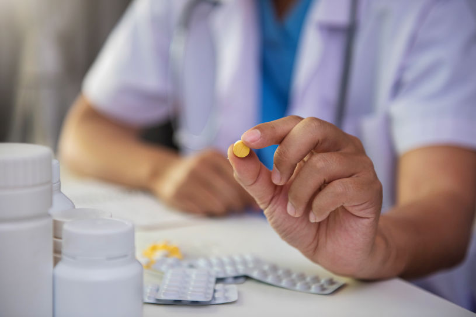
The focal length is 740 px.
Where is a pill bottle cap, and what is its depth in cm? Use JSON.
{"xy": [98, 239], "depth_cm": 41.0}
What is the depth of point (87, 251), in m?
0.412
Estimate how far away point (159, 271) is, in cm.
55.2
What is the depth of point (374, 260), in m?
0.541
